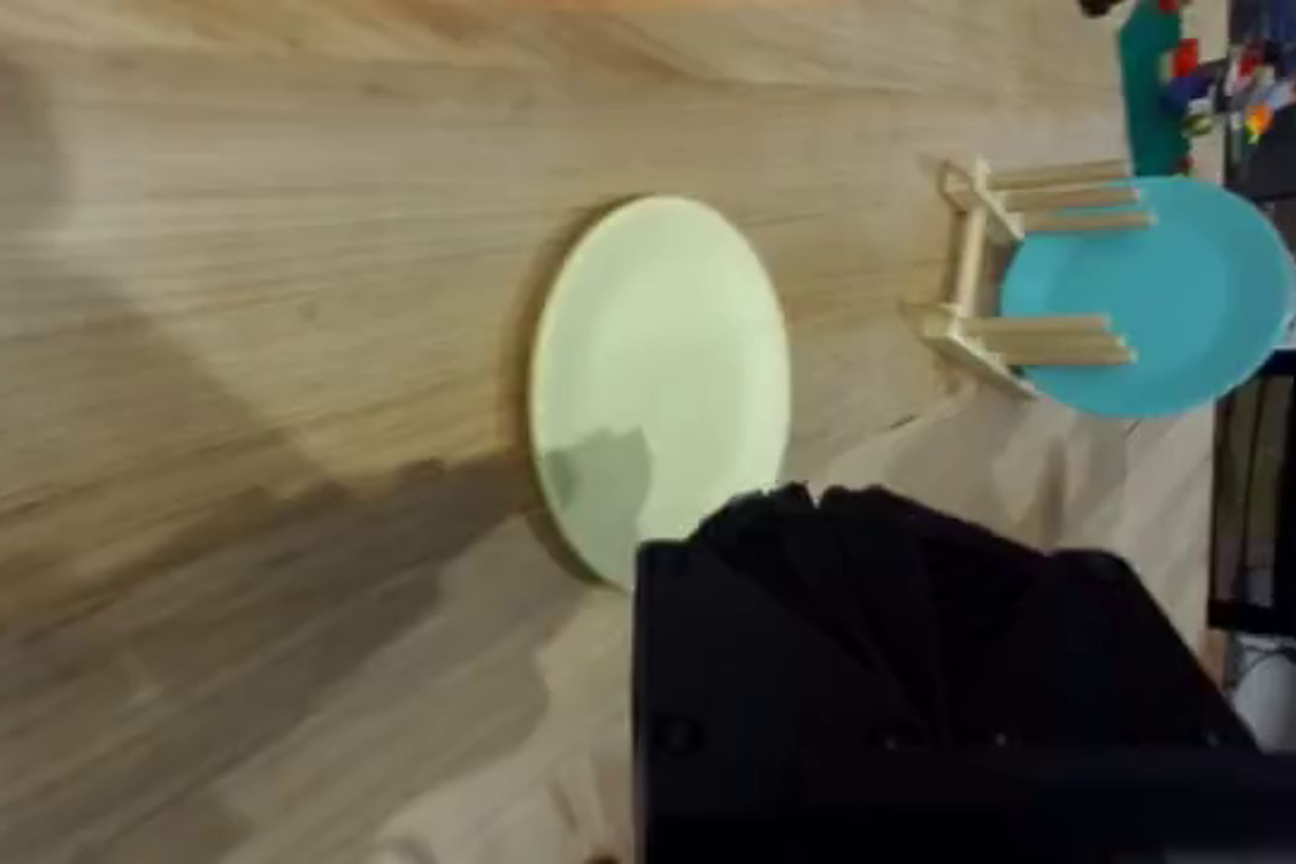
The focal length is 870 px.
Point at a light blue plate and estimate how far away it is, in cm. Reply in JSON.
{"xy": [1189, 277], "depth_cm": 39.2}
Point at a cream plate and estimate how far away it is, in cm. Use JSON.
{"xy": [661, 375], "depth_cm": 25.8}
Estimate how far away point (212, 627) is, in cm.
16.6
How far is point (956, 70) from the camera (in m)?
0.40
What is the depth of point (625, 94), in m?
0.24
